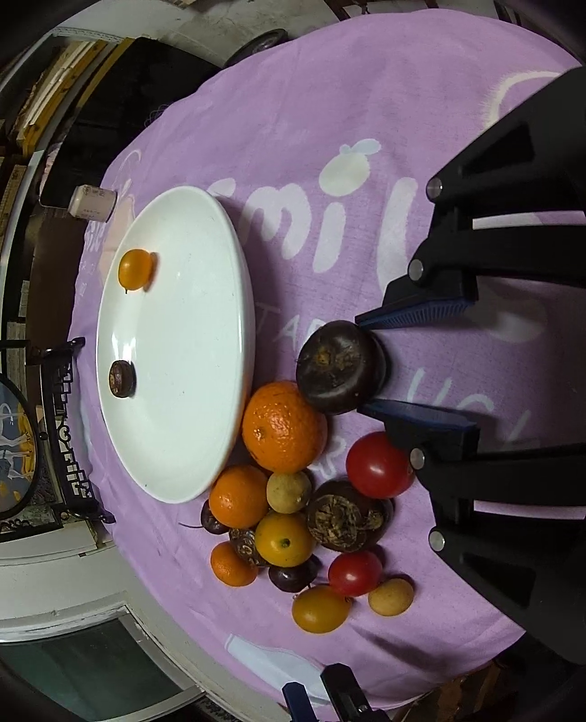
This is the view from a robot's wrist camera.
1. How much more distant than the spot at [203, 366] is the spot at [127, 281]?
28 mm
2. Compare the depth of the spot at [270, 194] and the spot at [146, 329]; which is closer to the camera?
The spot at [270, 194]
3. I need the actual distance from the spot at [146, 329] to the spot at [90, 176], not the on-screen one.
3184 mm
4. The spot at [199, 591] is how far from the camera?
229 mm
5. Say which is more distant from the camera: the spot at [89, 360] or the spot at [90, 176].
The spot at [90, 176]
